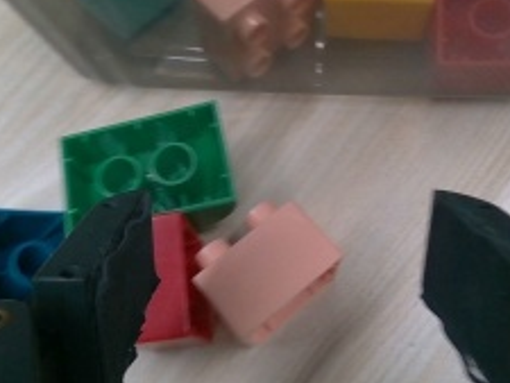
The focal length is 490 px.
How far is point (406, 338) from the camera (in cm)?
14.0
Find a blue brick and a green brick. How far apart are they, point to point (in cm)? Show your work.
Blue brick: at (7, 241), depth ≈ 14.1 cm
Green brick: at (157, 152), depth ≈ 14.2 cm
Gap across the image ≈ 5.0 cm
Depth gap = 14.2 - 14.1 = 0.1 cm
Straight-line distance = √(gap across the image² + depth gap²) = √(5.0² + 0.1²) = 5.0 cm
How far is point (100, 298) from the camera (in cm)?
7.0
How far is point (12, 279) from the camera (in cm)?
13.5
